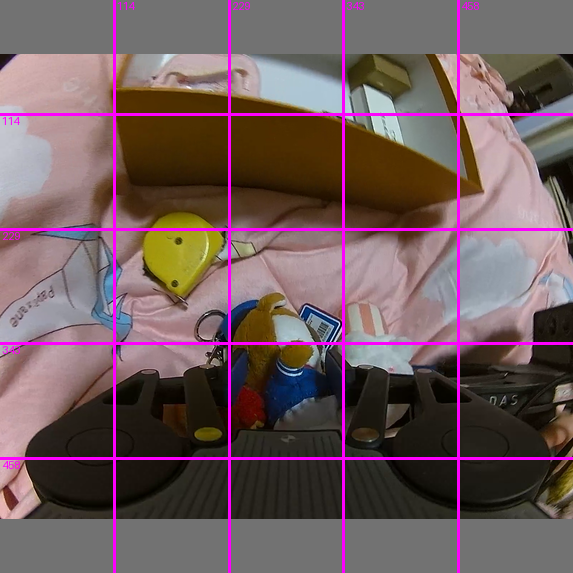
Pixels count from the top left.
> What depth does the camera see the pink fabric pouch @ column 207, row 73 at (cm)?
13.4 centimeters
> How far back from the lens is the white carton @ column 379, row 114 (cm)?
24.8 centimeters
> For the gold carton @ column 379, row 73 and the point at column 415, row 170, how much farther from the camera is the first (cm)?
4.8 centimeters
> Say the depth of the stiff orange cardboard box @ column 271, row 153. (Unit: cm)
15.2 centimeters
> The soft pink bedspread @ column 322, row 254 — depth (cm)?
22.5 centimeters
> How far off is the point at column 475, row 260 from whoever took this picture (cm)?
22.7 centimeters
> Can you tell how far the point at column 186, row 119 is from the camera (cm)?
10.6 centimeters
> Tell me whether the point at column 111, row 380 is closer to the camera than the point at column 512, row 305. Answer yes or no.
yes
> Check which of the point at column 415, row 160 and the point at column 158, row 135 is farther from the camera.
the point at column 415, row 160
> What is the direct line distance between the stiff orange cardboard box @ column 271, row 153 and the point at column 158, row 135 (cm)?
7.1 centimeters
